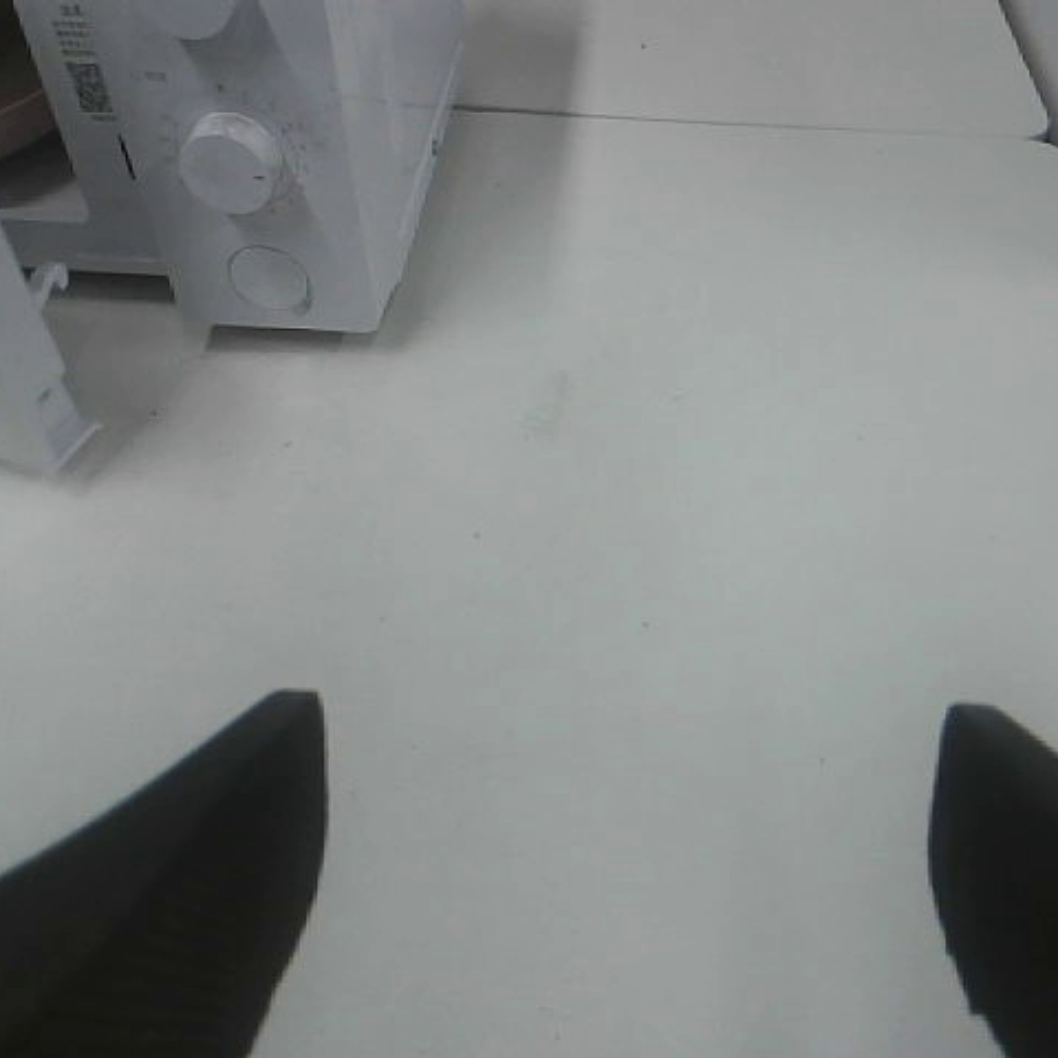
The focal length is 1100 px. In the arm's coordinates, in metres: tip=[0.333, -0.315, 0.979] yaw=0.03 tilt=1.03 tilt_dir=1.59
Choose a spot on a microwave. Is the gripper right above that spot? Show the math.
Microwave: pixel (309, 135)
Spot straight below the gripper: below the picture
Gap right in the picture ≈ -0.126 m
Gap up in the picture ≈ 0.343 m
Picture right, in the arm's axes = (cos(yaw), sin(yaw)) = (cos(0.03), sin(0.03)) = (1.000, 0.030)
Picture up, in the arm's axes = (-sin(yaw), cos(yaw)) = (-0.030, 1.000)
Move = gap right × picture right + gap up × picture up = -0.126 × (1.000, 0.030) + 0.343 × (-0.030, 1.000) = (-0.136, 0.339) m
New position = tip + move = (0.333, -0.315) + (-0.136, 0.339) = (0.197, 0.024) m
Distance to move = √((-0.136)² + 0.339²) = 0.365 m
Lined up (within 0.02 m)? 0.365 ≥ 0.02, so no
